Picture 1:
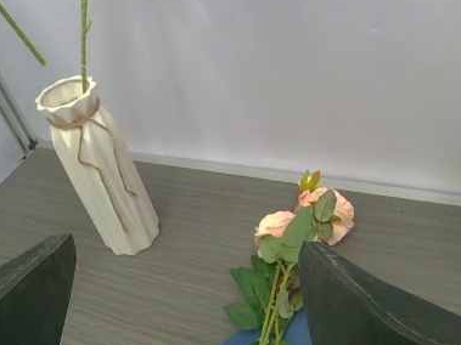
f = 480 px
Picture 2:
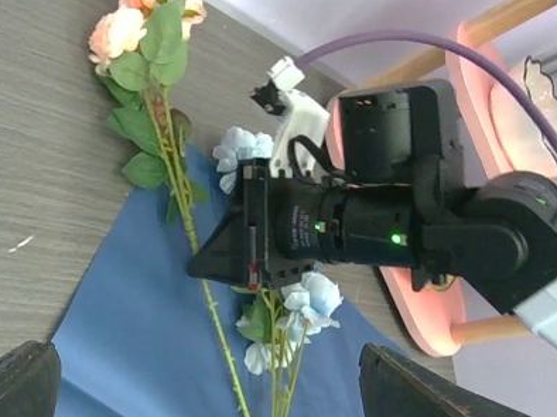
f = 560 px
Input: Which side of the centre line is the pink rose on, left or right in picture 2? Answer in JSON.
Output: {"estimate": "left"}
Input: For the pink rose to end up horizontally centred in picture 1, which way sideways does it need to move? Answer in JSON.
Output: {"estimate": "left"}
